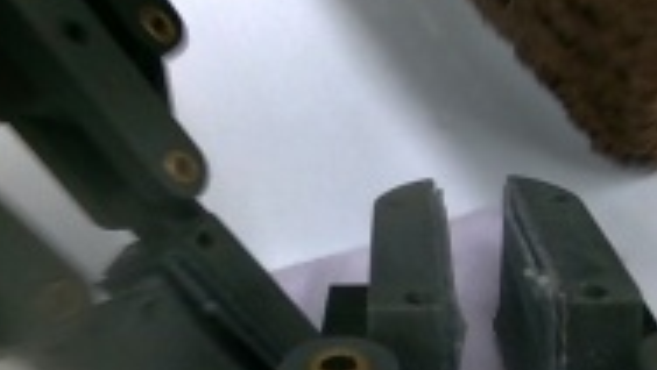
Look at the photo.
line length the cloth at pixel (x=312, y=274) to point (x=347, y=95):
5.2 centimeters
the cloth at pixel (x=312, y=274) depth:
17.0 centimeters
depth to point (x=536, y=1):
17.2 centimeters
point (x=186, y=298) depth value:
9.6 centimeters
